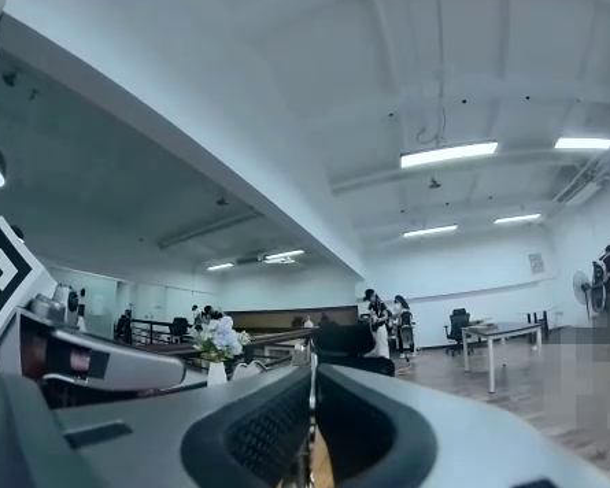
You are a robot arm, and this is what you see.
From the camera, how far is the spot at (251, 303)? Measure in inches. The depth is 221.0 in.
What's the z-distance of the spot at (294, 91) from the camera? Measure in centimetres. Roughly 216.9 cm from the viewpoint.
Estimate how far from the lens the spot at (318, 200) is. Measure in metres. It's 3.022 m away.
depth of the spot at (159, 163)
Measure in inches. Maybe 106.4 in.
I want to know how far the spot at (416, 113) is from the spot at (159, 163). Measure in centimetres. I get 366.4 cm.
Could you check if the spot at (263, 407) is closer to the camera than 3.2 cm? no
